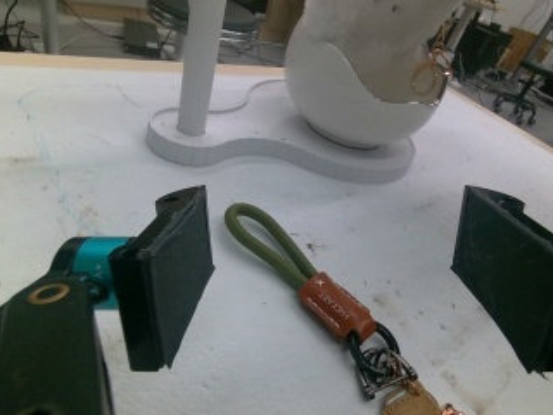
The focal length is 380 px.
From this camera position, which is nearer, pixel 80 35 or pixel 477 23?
pixel 80 35

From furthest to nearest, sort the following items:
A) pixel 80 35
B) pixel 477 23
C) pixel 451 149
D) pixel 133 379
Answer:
pixel 477 23 > pixel 80 35 > pixel 451 149 > pixel 133 379

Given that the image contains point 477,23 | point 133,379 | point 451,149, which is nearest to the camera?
point 133,379

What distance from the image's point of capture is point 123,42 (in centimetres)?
200.1

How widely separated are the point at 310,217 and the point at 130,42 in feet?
6.800

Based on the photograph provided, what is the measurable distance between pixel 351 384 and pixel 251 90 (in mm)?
276

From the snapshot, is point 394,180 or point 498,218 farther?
point 394,180

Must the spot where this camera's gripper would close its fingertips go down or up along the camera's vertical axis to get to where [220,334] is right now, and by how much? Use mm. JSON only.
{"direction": "down", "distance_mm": 50}

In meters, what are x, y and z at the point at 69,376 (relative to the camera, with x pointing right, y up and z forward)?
(-0.027, -0.022, 0.050)

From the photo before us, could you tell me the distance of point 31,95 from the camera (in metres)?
0.277

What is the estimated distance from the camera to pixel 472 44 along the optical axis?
11.102ft

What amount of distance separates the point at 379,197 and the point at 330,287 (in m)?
0.131

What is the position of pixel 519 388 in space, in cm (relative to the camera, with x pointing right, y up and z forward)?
(12.5, -9.3, 18.4)

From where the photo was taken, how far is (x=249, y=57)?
7.658 ft

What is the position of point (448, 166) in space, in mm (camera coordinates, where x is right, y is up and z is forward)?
(185, 43, 389)

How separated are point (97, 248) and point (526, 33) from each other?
4567 mm

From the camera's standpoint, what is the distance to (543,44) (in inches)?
135.55

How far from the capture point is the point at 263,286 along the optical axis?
19.5 cm

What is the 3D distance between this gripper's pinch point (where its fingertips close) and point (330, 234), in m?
0.133

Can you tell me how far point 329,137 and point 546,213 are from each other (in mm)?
254

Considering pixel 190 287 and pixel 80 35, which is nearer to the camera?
pixel 190 287

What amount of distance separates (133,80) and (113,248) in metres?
0.299

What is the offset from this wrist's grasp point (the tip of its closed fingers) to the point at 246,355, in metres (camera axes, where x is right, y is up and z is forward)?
(-0.030, -0.057, 0.051)

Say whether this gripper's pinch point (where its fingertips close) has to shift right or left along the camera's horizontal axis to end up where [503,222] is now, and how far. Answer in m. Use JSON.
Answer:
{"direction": "right", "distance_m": 0.037}

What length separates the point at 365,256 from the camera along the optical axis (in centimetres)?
23.5

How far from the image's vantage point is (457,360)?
0.189 metres

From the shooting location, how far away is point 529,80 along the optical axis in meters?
3.216
